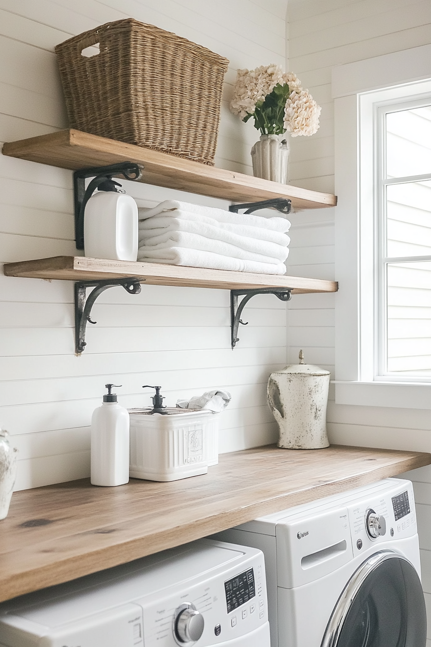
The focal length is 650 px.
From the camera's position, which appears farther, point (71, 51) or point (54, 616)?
point (71, 51)

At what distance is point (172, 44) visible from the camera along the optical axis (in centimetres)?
169

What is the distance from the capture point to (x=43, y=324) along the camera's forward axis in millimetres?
1699

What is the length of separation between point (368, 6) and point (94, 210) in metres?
1.45

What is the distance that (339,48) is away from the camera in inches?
97.8

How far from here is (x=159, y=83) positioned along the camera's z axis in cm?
169

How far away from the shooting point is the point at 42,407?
5.55ft

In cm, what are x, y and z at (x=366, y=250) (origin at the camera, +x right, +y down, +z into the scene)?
(57, -27, 246)

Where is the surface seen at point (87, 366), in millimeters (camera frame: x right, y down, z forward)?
(-356, 118, 1811)

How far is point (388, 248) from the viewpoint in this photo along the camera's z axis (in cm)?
249

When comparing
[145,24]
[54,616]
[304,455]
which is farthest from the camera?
[304,455]

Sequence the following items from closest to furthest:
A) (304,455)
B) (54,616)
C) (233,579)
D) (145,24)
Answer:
(54,616) → (233,579) → (145,24) → (304,455)

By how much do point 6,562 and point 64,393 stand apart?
0.70 meters

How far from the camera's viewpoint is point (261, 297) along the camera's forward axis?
2.48m

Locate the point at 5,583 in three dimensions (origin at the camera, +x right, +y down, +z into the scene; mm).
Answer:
(-326, 404, 1013)

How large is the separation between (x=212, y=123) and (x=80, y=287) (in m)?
0.61

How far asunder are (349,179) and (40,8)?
49.1 inches

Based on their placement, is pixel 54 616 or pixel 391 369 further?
pixel 391 369

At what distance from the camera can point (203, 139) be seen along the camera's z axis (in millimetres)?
1864

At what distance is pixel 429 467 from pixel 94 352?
4.03ft

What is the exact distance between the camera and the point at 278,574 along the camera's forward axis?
4.89 ft

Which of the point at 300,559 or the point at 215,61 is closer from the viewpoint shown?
the point at 300,559

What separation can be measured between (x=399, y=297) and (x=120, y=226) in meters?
1.26
